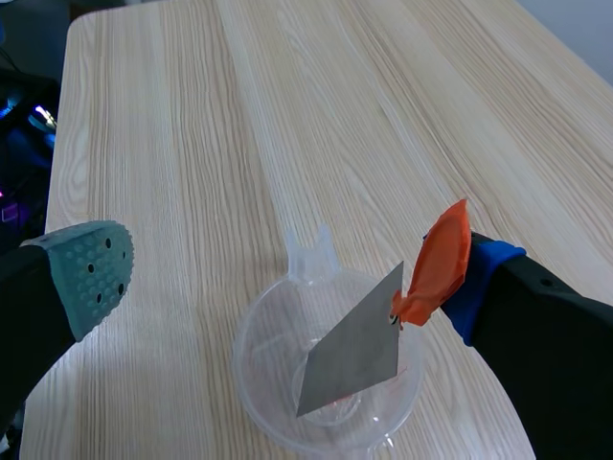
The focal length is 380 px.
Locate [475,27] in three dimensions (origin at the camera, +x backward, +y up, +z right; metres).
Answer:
(-0.470, 0.255, 0.207)

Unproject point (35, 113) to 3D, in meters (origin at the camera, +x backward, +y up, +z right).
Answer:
(-0.853, 0.264, -0.638)

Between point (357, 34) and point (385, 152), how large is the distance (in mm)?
201

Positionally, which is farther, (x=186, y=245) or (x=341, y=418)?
(x=186, y=245)

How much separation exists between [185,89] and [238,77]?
0.062m

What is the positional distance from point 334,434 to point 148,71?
1.418 feet

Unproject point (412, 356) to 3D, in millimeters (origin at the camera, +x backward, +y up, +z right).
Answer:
(-264, -91, 71)

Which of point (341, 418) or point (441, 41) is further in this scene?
point (441, 41)

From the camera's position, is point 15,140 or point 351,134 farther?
point 15,140

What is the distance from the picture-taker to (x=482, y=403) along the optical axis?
246mm

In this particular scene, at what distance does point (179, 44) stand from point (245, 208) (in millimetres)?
274

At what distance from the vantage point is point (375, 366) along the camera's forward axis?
0.129 m

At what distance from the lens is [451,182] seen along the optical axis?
34.3cm

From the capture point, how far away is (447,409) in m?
0.245

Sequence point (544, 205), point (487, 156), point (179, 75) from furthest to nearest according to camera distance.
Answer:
point (179, 75) → point (487, 156) → point (544, 205)

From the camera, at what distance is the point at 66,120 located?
40.1 cm

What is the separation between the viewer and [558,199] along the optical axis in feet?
1.082

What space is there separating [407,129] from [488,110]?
93mm

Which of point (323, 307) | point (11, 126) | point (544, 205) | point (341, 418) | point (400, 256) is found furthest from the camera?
point (11, 126)

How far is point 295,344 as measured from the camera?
271 millimetres

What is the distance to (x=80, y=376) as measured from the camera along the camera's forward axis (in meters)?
0.264

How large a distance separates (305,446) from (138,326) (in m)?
0.150

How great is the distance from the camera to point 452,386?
0.829 ft
